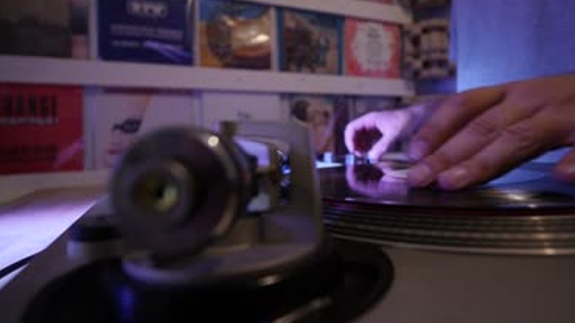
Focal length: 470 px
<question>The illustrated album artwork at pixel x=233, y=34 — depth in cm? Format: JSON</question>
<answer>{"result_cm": 177}</answer>
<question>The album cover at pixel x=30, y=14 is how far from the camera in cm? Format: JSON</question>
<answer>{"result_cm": 145}</answer>
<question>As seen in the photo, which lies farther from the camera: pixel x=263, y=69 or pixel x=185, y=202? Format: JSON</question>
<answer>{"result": "pixel x=263, y=69"}</answer>
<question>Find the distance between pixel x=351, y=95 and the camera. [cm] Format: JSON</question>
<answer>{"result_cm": 209}</answer>
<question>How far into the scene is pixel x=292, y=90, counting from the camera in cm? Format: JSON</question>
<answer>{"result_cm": 190}</answer>
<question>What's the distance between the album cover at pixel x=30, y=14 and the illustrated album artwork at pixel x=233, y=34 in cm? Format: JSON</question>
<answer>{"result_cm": 65}</answer>
